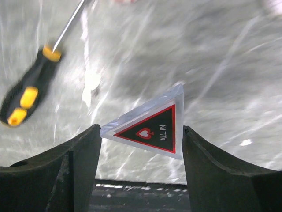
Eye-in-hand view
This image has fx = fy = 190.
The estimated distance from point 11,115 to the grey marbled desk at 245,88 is 21.4 centimeters.
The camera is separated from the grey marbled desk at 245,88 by 17.8 centimeters.
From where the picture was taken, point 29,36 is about 16.3 centimeters away.
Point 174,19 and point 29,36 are 12.2 centimeters apart.
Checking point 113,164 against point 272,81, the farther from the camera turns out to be point 113,164.
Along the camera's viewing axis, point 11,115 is 17.1 centimeters out.
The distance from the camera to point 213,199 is 7.4 centimeters.
